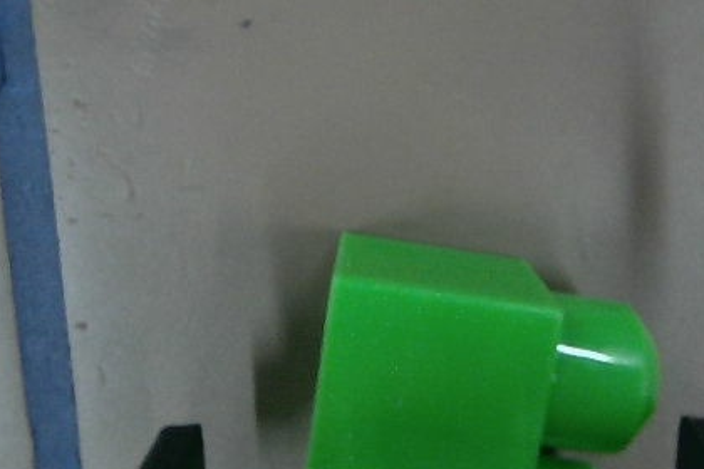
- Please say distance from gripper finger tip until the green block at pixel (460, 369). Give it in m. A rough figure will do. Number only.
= 0.04
